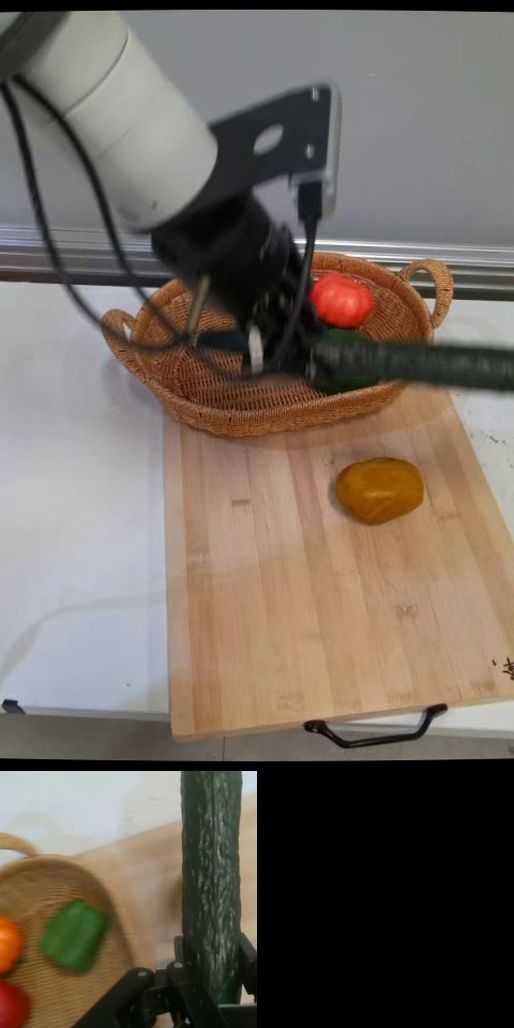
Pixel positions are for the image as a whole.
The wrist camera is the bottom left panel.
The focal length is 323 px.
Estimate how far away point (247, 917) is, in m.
0.393
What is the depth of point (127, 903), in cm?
43.1
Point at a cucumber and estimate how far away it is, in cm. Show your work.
Position in the image: (212, 878)
Edge pixels: (183, 887), (239, 887)
Apparent size = 239 − 183 = 56 px
Physical size ≈ 2.8 cm
Depth = focal length × physical size ÷ apparent size = 323 × 2.8 ÷ 56 = 16.1 cm
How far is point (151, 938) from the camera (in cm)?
41.5
